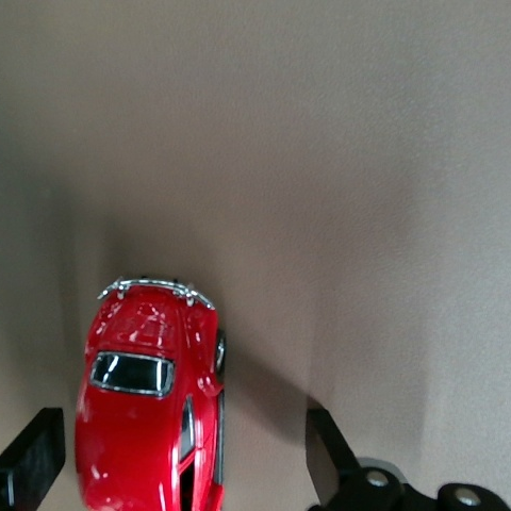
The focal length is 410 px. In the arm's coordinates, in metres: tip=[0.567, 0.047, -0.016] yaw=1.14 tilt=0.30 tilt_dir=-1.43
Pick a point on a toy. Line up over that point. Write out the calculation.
Toy: pixel (149, 410)
Going straight down, the gripper lands at: (185, 416)
Offset right in the picture ≈ 0.003 m
Offset up in the picture ≈ 0.029 m
Picture right, in the arm's axes = (cos(yaw), sin(yaw)) = (cos(1.14), sin(1.14)) = (0.418, 0.909)
Picture up, in the arm's axes = (-sin(yaw), cos(yaw)) = (-0.909, 0.418)
Move = offset right * picture right + offset up * picture up = 0.003 * (0.418, 0.909) + 0.029 * (-0.909, 0.418) = (-0.025, 0.015) m
Goal = tip + move = (0.567, 0.047) + (-0.025, 0.015) = (0.542, 0.062) m
Distance to move = sqrt((-0.025)^2 + 0.015^2) = 0.029 m
Lined up already (within 0.02 m)? 0.029 >= 0.02, so no
